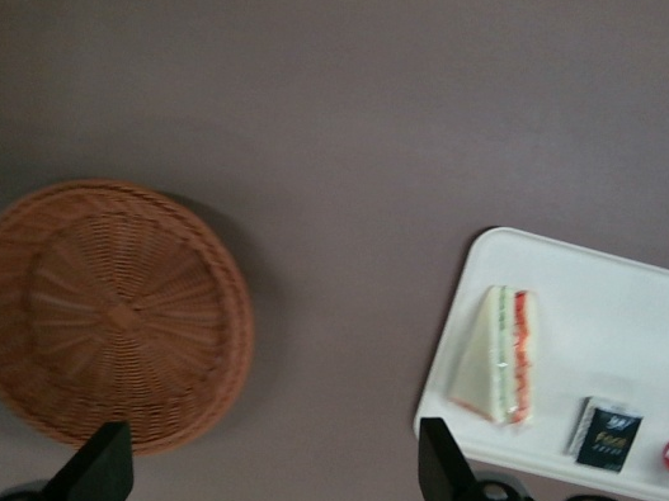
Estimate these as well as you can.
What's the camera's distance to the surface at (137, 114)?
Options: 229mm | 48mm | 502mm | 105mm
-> 502mm
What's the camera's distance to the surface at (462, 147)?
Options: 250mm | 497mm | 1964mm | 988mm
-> 497mm
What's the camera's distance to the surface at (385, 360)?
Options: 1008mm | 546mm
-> 546mm
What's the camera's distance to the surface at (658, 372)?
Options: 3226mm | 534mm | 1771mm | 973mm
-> 534mm
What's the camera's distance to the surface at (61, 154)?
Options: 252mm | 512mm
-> 512mm
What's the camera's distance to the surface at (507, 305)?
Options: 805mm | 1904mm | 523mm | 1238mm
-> 523mm
